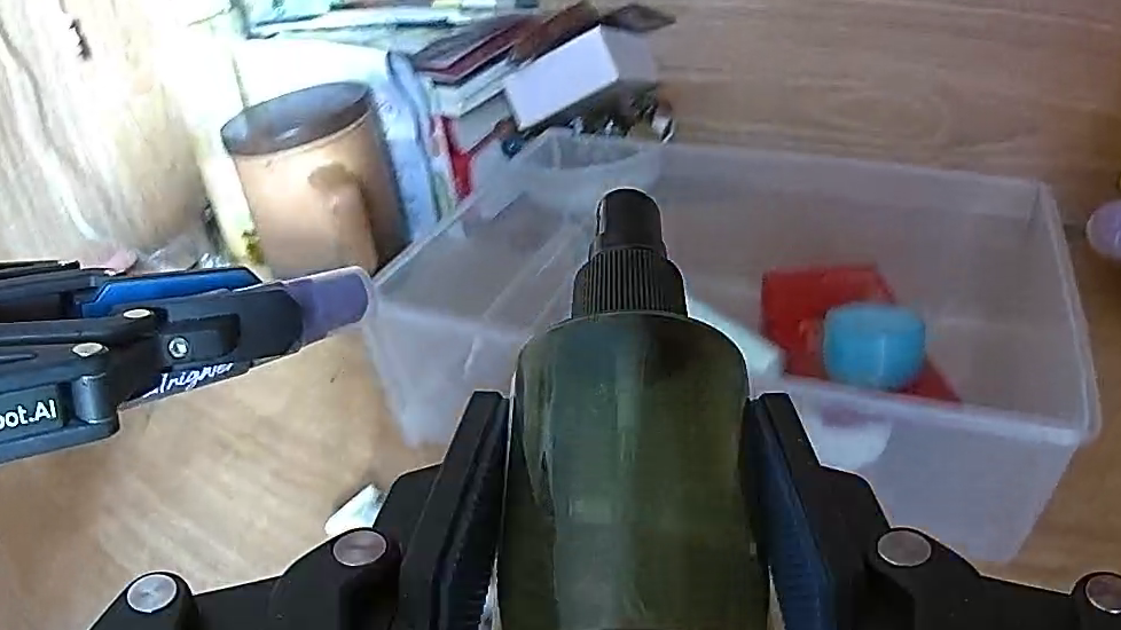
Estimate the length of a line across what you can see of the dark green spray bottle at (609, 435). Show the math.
Physical size ≈ 3.5 cm
Edges: (510, 434), (741, 437)
Size in the image = √((741 - 510)² + (437 - 434)²) = 231 px
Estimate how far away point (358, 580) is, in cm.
7.0
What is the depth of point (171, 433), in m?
0.303
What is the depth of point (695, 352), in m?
0.108
